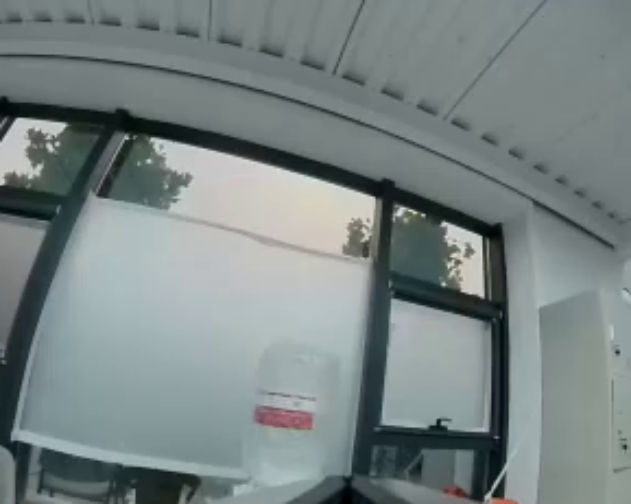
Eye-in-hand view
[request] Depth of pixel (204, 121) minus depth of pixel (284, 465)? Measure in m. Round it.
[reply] 1.1 m farther.
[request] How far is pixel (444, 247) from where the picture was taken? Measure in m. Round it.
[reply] Approximately 2.2 m.
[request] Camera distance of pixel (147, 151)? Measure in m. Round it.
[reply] Looks like 1.9 m.
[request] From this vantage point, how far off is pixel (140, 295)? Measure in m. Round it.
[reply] It's 1.5 m away.
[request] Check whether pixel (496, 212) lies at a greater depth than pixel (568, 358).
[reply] yes
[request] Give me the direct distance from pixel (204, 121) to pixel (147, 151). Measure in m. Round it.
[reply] Best guess: 0.4 m.
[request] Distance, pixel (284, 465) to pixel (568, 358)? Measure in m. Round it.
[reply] 1.5 m
